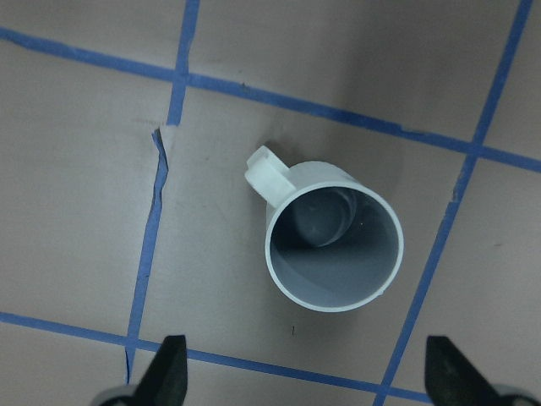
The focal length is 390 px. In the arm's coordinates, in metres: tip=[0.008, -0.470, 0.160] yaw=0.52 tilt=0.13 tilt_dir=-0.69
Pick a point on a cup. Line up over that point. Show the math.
Cup: at (335, 237)
Spot straight below the gripper: (279, 226)
Offset right in the picture ≈ 0.047 m
Offset up in the picture ≈ -0.011 m
Picture right, in the arm's axes = (cos(yaw), sin(yaw)) = (cos(0.52), sin(0.52)) = (0.868, 0.497)
Picture up, in the arm's axes = (-sin(yaw), cos(yaw)) = (-0.497, 0.868)
Move = offset right · picture right + offset up · picture up = 0.047 · (0.868, 0.497) + (-0.011) · (-0.497, 0.868) = (0.046, 0.014) m
Goal = tip + move = (0.008, -0.470) + (0.046, 0.014) = (0.054, -0.456) m
Length of the move = √(0.046² + 0.014²) = 0.048 m
Lined up before moving (within 0.02 m)? 0.048 ≥ 0.02, so no
